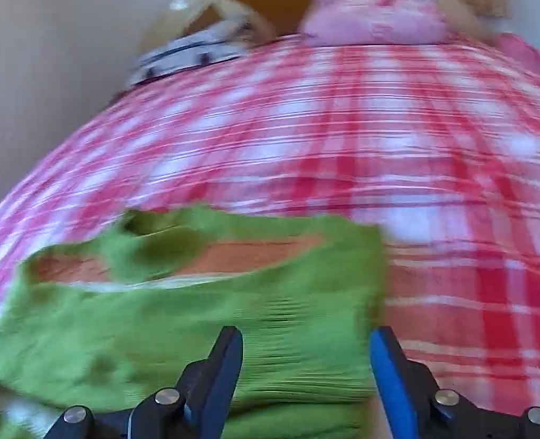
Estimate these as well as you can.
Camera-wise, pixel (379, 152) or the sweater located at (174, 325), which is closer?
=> the sweater located at (174, 325)
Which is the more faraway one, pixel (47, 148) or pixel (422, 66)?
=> pixel (47, 148)
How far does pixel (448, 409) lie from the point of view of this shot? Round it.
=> 0.06 m
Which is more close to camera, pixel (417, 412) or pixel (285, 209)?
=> pixel (417, 412)
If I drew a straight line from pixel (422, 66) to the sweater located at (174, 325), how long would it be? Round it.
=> 0.78 m
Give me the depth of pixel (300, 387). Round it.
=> 0.15 m
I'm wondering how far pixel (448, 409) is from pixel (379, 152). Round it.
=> 0.34 m
